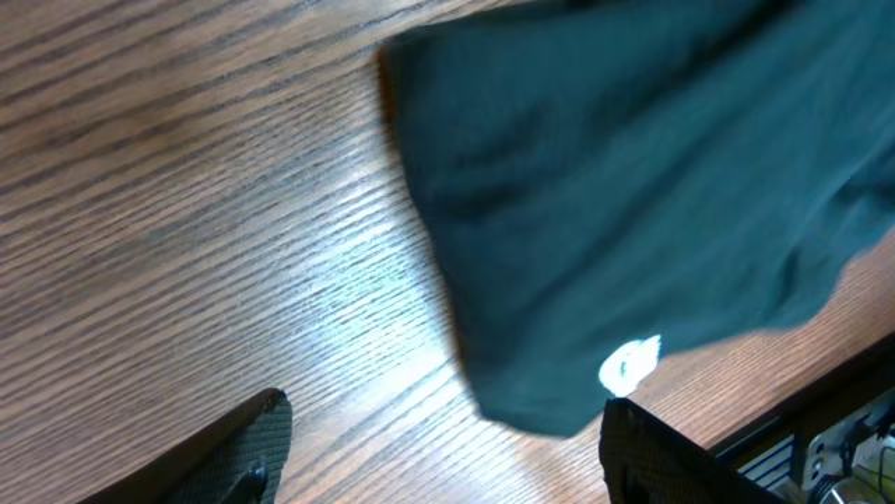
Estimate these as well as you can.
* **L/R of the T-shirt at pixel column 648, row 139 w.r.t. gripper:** right
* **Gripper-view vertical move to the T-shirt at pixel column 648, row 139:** up
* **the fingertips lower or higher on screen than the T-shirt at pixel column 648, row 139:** lower
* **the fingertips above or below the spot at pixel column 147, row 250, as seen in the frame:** below
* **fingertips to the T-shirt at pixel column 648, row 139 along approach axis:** 9.0 centimeters
